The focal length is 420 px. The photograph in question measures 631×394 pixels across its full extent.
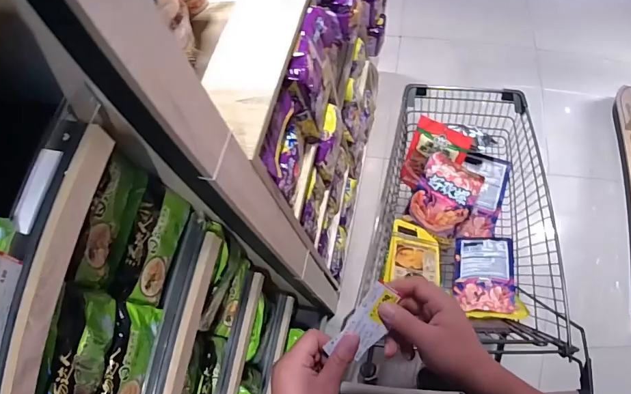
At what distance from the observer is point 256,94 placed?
716mm

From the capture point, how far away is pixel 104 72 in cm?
36.2

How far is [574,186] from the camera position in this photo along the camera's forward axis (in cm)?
179.2

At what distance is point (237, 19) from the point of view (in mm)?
809

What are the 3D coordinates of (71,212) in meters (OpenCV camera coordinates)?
(-0.239, 0.020, 0.363)

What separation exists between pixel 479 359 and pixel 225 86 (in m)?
0.605

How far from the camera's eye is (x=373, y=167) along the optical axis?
180.7 centimetres

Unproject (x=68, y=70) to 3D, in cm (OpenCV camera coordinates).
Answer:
(-25.6, -12.4, 36.5)

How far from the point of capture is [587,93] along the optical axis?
1.681 meters

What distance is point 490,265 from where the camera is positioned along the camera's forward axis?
1093mm

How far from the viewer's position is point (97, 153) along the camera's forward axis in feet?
1.282

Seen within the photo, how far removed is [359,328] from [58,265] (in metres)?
0.327

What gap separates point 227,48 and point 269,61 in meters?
0.101

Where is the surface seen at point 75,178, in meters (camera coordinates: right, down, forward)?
(-0.236, -0.013, 0.367)

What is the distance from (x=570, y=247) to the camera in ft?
6.507
